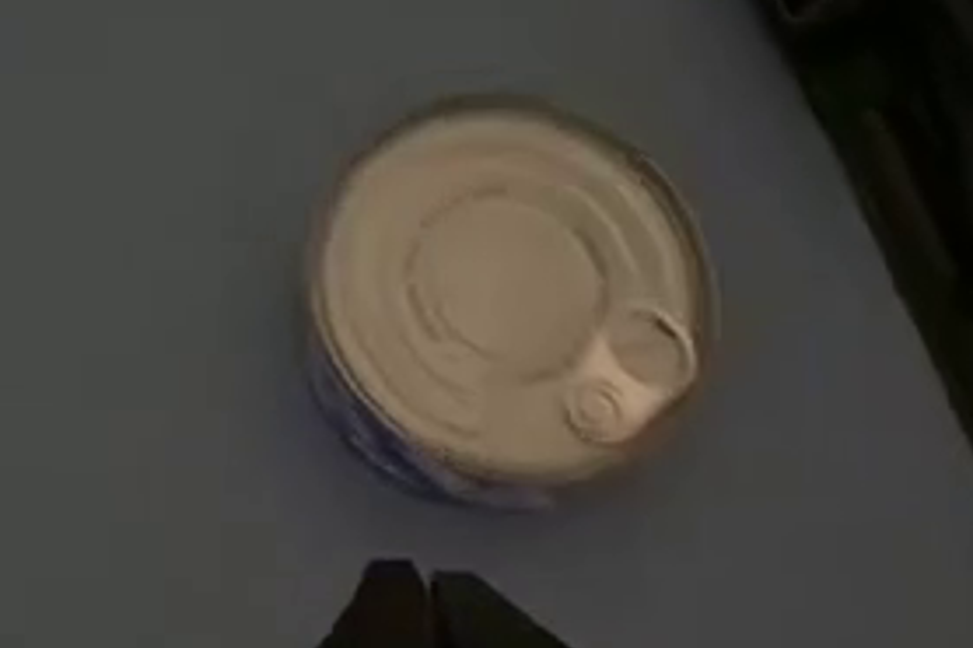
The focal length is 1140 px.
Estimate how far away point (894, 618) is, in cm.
25.6
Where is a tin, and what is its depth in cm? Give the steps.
Location: (516, 299)
Opposite edges: (389, 478), (614, 140)
Span in pixels = √((614 - 389)² + (478 - 140)²) = 406 px
True span ≈ 8.8 cm
Distance = focal length · true span / span in pixels = 1140 · 8.8 / 406 = 24.7 cm
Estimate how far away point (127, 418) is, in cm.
24.4
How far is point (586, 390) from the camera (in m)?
0.229
